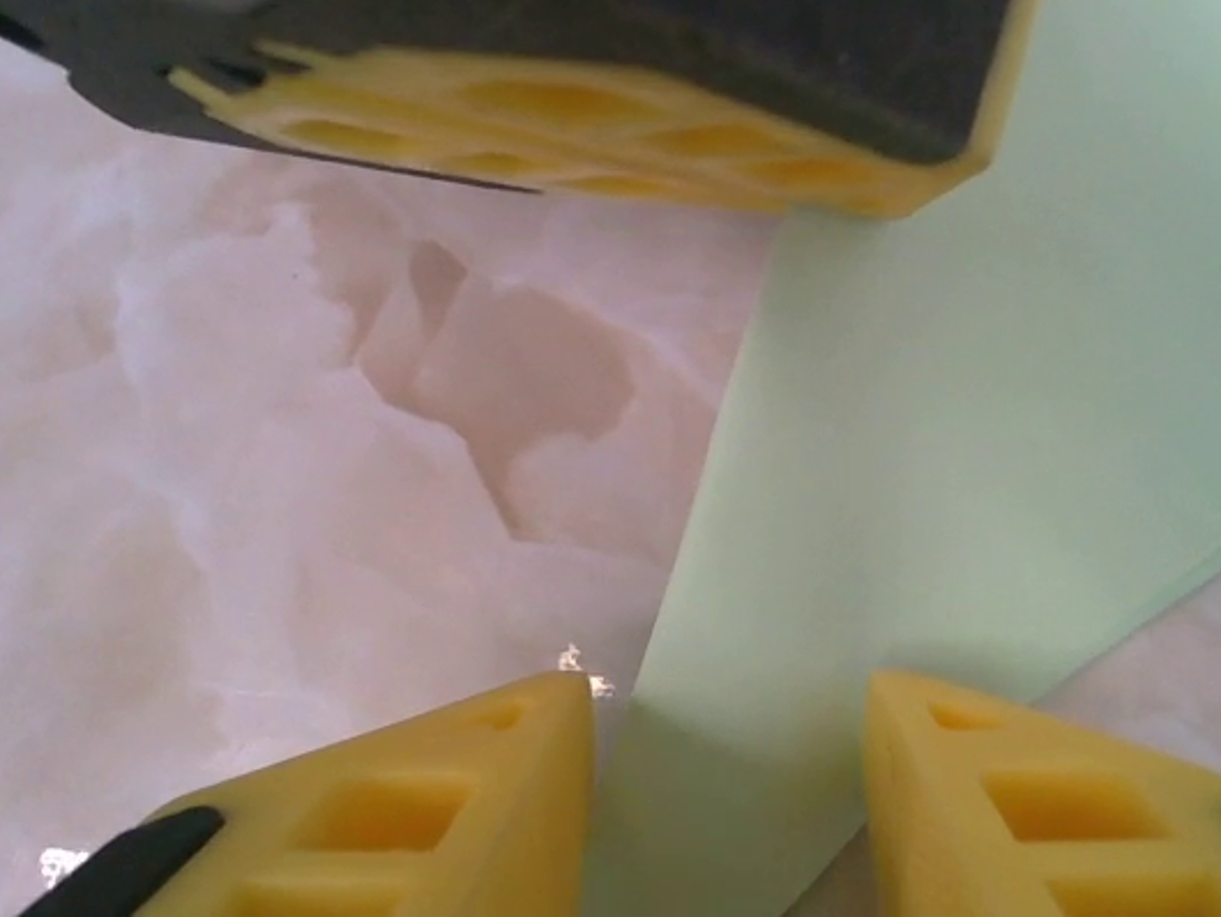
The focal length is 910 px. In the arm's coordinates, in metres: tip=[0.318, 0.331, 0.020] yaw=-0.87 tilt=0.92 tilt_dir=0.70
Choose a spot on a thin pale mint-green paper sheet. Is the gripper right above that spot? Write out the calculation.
Thin pale mint-green paper sheet: at (1030, 404)
Where the gripper would land: (731, 725)
Gap right in the image ≈ 0.039 m
Gap up in the image ≈ 0.038 m
Image right, in the arm's axes = (cos(yaw), sin(yaw)) = (cos(-0.87), sin(-0.87)) = (0.645, -0.764)
Image up, in the arm's axes = (-sin(yaw), cos(yaw)) = (0.764, 0.645)
Move = gap right * image right + gap up * image up = 0.039 * (0.645, -0.764) + 0.038 * (0.764, 0.645) = (0.054, -0.005) m
New position = tip + move = (0.318, 0.331) + (0.054, -0.005) = (0.372, 0.326) m
Length of the move = sqrt(0.054^2 + (-0.005)^2) = 0.054 m
Lined up (within 0.02 m)? 0.054 >= 0.02, so no
